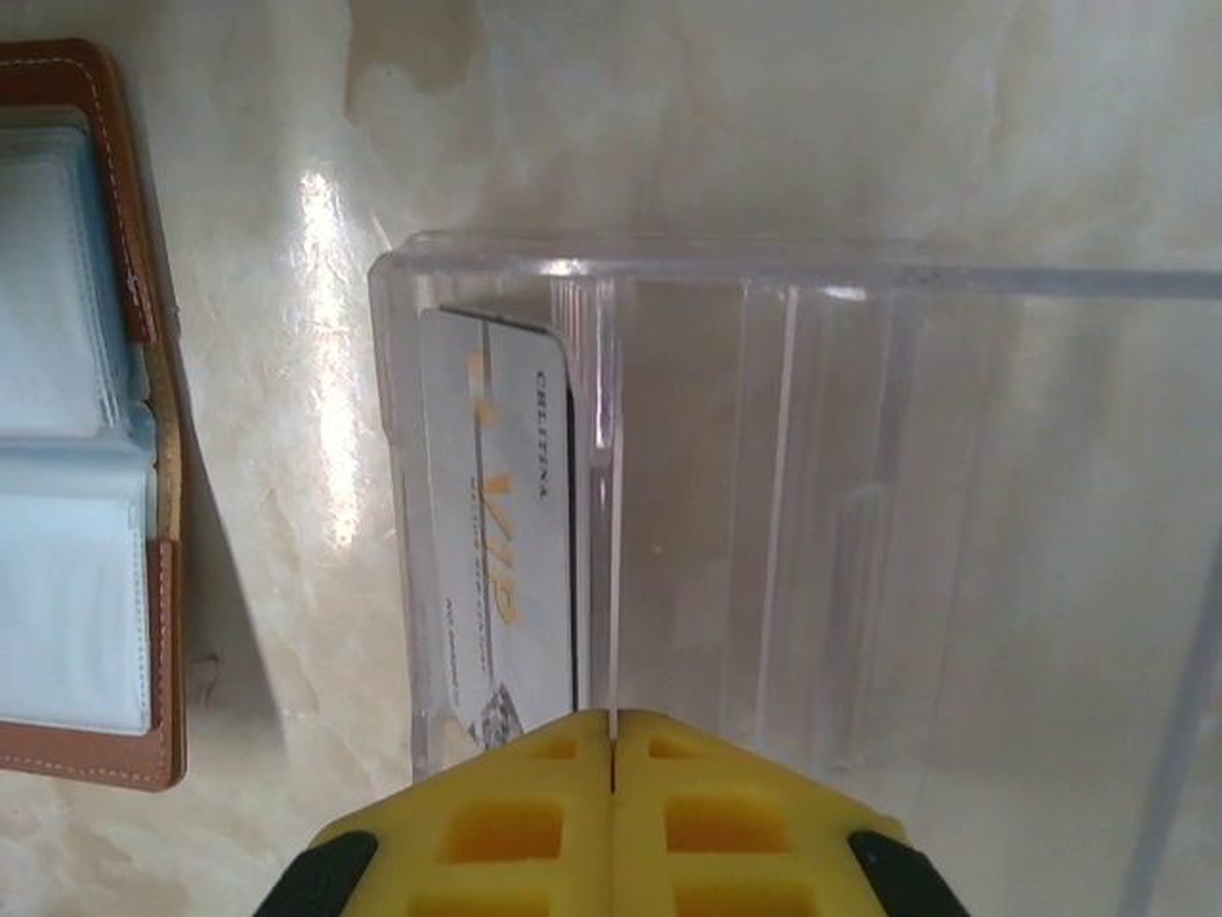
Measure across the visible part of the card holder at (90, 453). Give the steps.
Actual span ≈ 15.7 cm
Edge pixels: (92, 46), (92, 780)
Span in the image = 780 - 46 = 734 px
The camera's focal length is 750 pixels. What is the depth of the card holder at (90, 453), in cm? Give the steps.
Depth = focal length * actual span / span in the image = 750 * 15.7 / 734 = 16.0 cm
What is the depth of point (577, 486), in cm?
12.0
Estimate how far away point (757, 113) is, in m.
0.127
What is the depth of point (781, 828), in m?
0.066
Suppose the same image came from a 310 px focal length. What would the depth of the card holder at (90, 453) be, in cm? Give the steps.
Depth = focal length * actual span / span in the image = 310 * 15.7 / 734 = 6.6 cm
